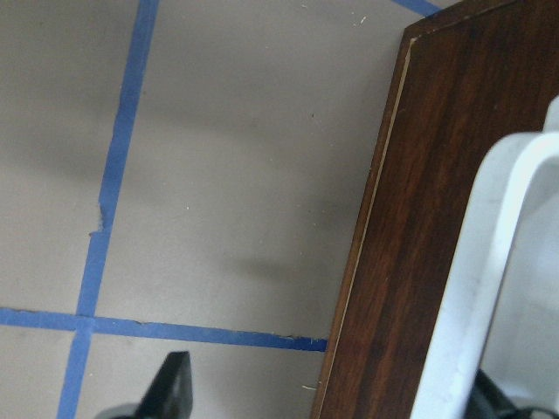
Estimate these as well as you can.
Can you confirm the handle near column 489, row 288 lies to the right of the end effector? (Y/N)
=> Y
